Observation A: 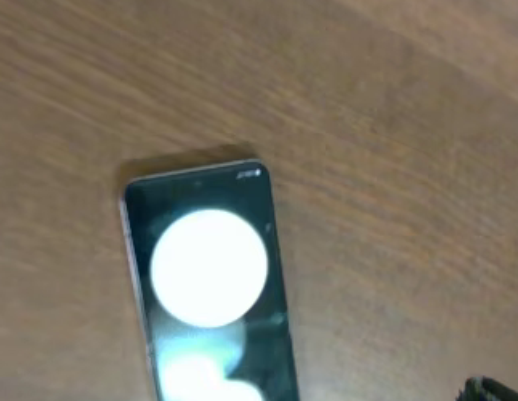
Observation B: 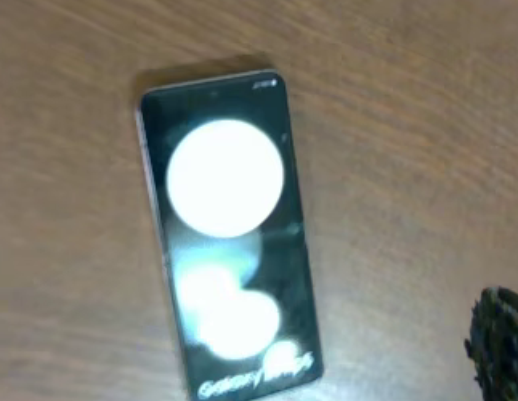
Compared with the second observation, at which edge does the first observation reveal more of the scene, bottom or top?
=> top
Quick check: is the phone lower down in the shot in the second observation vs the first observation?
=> no
